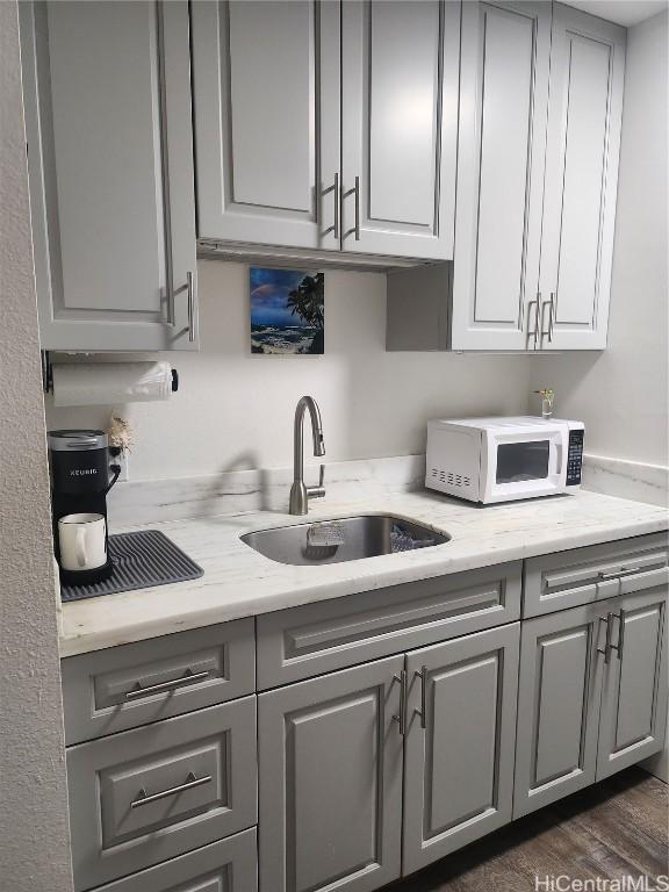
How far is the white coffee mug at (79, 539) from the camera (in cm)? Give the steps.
Edge pixels: (82, 513), (82, 571)
Real size ≈ 12.6 cm
Apparent size = 571 − 513 = 58 px
Focal length ≈ 640 px
Depth = focal length × real size / apparent size = 640 × 12.6 / 58 = 139.0 cm
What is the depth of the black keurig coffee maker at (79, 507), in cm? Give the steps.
Edge pixels: (83, 429), (83, 582)
Real size ≈ 34.4 cm
Apparent size = 582 − 429 = 153 px
Depth = focal length × real size / apparent size = 640 × 34.4 / 153 = 143.9 cm
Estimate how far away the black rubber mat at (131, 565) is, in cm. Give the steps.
Edge pixels: (61, 595), (202, 569)
Real size ≈ 34.0 cm
Apparent size = √((202 − 61)² + (595 − 569)²) = 143 px
Depth = focal length × real size / apparent size = 640 × 34.0 / 143 = 152.2 cm
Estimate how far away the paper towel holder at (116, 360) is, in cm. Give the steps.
Edge pixels: (42, 371), (176, 369)
Real size ≈ 33.4 cm
Apparent size = √((176 − 42)² + (371 − 369)²) = 134 px
Depth = focal length × real size / apparent size = 640 × 33.4 / 134 = 159.5 cm
